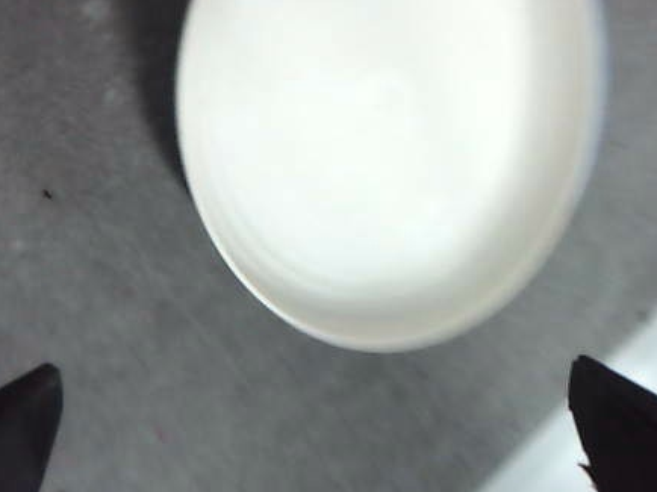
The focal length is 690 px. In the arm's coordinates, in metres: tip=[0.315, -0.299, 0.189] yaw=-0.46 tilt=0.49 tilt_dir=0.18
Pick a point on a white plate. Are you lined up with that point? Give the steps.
White plate: at (389, 77)
Going straight down, the gripper lands at: (158, 262)
Gap right in the picture ≈ 0.098 m
Gap up in the picture ≈ 0.075 m
Picture right, in the arm's axes = (cos(yaw), sin(yaw)) = (cos(-0.46), sin(-0.46)) = (0.896, -0.444)
Picture up, in the arm's axes = (-sin(yaw), cos(yaw)) = (0.444, 0.896)
Move = gap right * picture right + gap up * picture up = 0.098 * (0.896, -0.444) + 0.075 * (0.444, 0.896) = (0.121, 0.024) m
New position = tip + move = (0.315, -0.299) + (0.121, 0.024) = (0.436, -0.275) m
Distance to move = sqrt(0.121^2 + 0.024^2) = 0.123 m
Lined up (within 0.02 m)? 0.123 >= 0.02, so no
